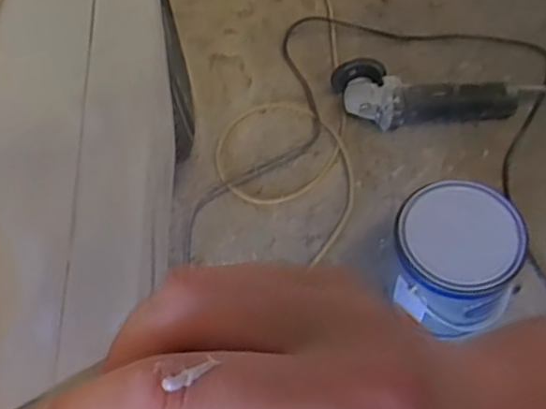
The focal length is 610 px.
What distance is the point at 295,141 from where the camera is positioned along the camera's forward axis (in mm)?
1020

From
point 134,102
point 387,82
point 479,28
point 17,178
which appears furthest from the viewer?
point 479,28

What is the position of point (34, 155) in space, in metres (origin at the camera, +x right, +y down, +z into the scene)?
(-0.103, -0.021, 0.266)

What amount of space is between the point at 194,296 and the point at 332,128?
2.944 feet

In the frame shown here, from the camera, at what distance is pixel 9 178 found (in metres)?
0.242

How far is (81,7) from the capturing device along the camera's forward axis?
34.1cm

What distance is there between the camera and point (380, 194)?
95.0 centimetres

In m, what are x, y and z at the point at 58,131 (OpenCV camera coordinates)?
(-0.103, -0.035, 0.295)

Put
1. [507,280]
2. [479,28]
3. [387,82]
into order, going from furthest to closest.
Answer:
[479,28] > [387,82] > [507,280]

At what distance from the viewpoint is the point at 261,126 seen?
3.415 feet

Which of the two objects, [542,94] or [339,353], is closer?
[339,353]

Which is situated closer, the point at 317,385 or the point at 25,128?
the point at 317,385

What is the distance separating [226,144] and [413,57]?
0.363m

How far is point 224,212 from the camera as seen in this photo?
96.1 cm

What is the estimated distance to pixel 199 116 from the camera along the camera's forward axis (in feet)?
3.530

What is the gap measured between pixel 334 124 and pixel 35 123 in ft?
2.587

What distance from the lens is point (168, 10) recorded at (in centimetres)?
108.1

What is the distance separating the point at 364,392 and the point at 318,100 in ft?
3.100

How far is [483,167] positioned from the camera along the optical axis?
0.946 m

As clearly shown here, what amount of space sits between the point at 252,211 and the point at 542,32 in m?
0.617

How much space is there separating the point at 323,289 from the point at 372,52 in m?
1.006

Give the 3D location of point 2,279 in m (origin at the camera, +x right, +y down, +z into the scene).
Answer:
(-0.102, 0.028, 0.230)
